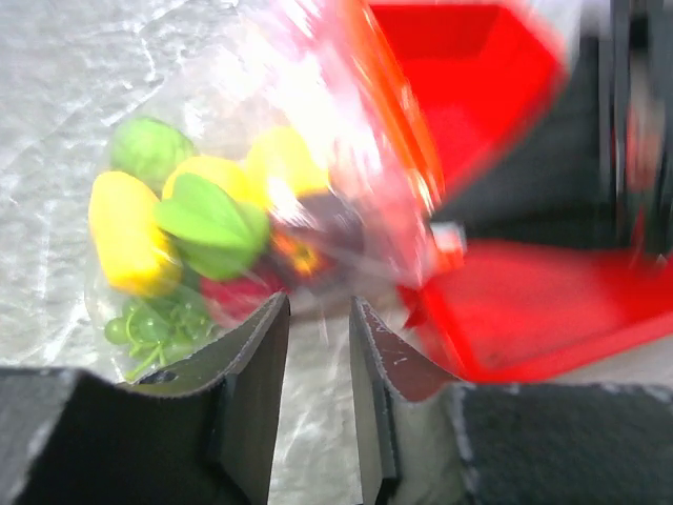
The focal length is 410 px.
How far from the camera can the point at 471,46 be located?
0.544m

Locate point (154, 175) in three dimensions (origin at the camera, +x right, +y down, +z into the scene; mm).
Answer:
(-129, -57, 293)

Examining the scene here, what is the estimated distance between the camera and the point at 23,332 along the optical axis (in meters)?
0.296

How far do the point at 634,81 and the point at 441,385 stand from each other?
0.155 meters

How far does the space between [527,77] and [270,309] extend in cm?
50.0

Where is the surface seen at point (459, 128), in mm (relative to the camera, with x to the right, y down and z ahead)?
(144, -147, 477)

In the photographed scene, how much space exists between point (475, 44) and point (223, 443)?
606 millimetres

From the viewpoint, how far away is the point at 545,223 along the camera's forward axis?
171mm

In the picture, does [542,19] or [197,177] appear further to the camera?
[542,19]

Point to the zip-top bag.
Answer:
(314, 116)

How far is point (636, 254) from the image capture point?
0.173m

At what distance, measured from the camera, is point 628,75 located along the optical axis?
0.157 meters

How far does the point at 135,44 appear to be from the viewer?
49.9 centimetres

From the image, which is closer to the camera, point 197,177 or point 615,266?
point 197,177

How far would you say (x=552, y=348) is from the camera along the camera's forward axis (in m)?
0.338

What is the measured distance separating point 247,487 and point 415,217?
14.8cm

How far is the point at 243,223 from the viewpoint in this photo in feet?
0.746

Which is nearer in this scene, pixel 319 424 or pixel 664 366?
pixel 319 424
